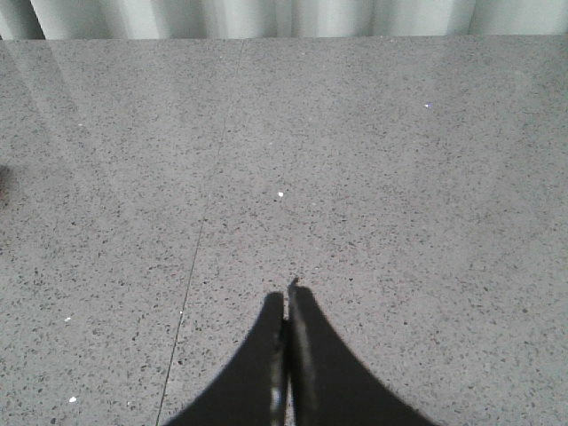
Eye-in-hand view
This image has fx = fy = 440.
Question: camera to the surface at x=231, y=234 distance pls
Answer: 13.9in

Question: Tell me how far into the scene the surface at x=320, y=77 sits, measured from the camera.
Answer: 20.5in

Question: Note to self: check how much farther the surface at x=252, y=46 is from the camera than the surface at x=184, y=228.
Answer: 8.7in

